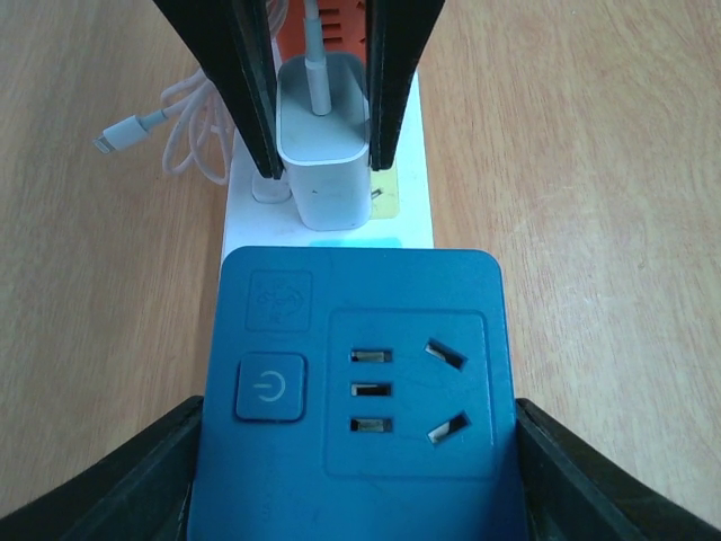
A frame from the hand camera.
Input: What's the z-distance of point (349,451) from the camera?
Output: Around 79 millimeters.
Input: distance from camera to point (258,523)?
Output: Around 76 millimeters.
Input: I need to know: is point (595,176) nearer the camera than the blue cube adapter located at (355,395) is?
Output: No.
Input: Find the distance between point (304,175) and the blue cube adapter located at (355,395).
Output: Around 70 millimeters.
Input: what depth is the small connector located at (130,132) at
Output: Around 166 millimeters.
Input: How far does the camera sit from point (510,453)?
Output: Around 77 millimeters.
